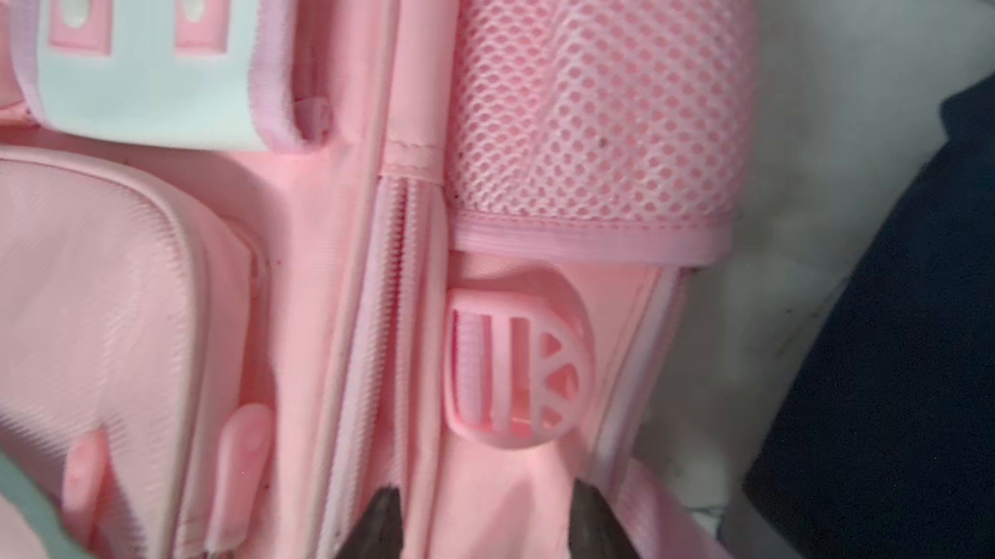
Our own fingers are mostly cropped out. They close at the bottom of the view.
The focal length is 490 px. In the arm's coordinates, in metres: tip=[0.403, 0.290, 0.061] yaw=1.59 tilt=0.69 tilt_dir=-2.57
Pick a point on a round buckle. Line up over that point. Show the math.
Round buckle: pixel (519, 372)
Where the gripper would land: (519, 494)
Gap right in the image ≈ 0.001 m
Gap up in the image ≈ 0.025 m
Image right, in the arm's axes = (cos(yaw), sin(yaw)) = (cos(1.59), sin(1.59)) = (-0.019, 1.000)
Image up, in the arm's axes = (-sin(yaw), cos(yaw)) = (-1.000, -0.019)
Move = gap right × image right + gap up × image up = 0.001 × (-0.019, 1.000) + 0.025 × (-1.000, -0.019) = (-0.025, 0.001) m
Goal = tip + move = (0.403, 0.290) + (-0.025, 0.001) = (0.378, 0.291) m
Length of the move = √((-0.025)² + 0.001²) = 0.025 m
Already lined up (within 0.02 m)? 0.025 ≥ 0.02, so no
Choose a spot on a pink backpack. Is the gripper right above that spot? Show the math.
Pink backpack: pixel (26, 284)
Where the gripper would land: (519, 494)
Gap right in the image ≈ -0.139 m
Gap up in the image ≈ 0.044 m
Image right, in the arm's axes = (cos(yaw), sin(yaw)) = (cos(1.59), sin(1.59)) = (-0.019, 1.000)
Image up, in the arm's axes = (-sin(yaw), cos(yaw)) = (-1.000, -0.019)
Move = gap right × image right + gap up × image up = -0.139 × (-0.019, 1.000) + 0.044 × (-1.000, -0.019) = (-0.041, -0.140) m
Goal = tip + move = (0.403, 0.290) + (-0.041, -0.140) = (0.362, 0.150) m
Length of the move = √((-0.041)² + (-0.140)²) = 0.146 m
Lined up (within 0.02 m)? 0.146 ≥ 0.02, so no
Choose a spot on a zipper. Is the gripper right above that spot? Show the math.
Zipper: pixel (390, 268)
Where the gripper would land: (519, 494)
Gap right in the image ≈ -0.023 m
Gap up in the image ≈ 0.046 m
Image right, in the arm's axes = (cos(yaw), sin(yaw)) = (cos(1.59), sin(1.59)) = (-0.019, 1.000)
Image up, in the arm's axes = (-sin(yaw), cos(yaw)) = (-1.000, -0.019)
Move = gap right × image right + gap up × image up = -0.023 × (-0.019, 1.000) + 0.046 × (-1.000, -0.019) = (-0.046, -0.024) m
Goal = tip + move = (0.403, 0.290) + (-0.046, -0.024) = (0.357, 0.266) m
Length of the move = √((-0.046)² + (-0.024)²) = 0.052 m
Lined up (within 0.02 m)? 0.052 ≥ 0.02, so no
